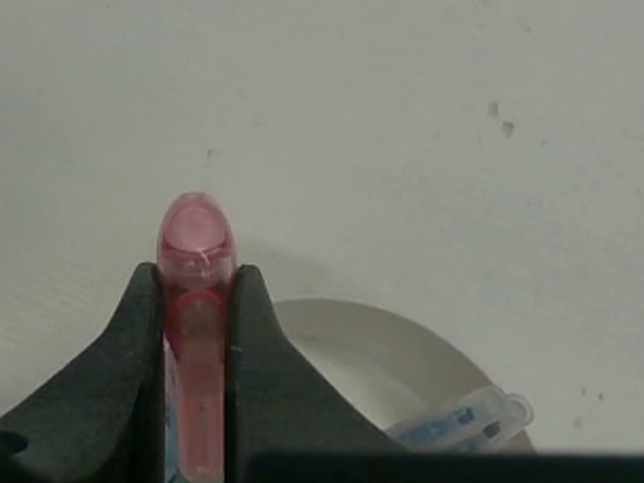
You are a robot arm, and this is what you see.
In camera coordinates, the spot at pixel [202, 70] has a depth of 38.1 cm.
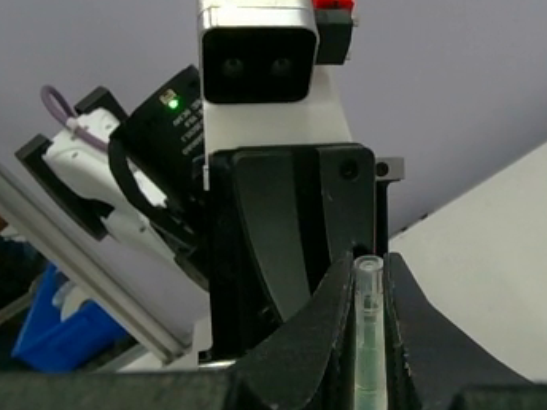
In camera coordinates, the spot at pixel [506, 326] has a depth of 55.9 cm.
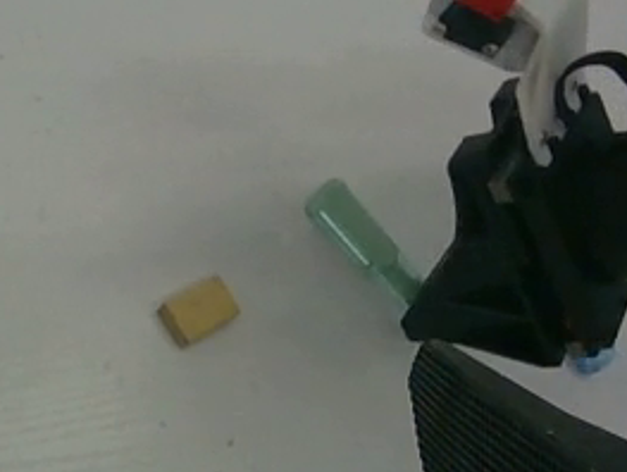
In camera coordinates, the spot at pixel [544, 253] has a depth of 36.1 cm.
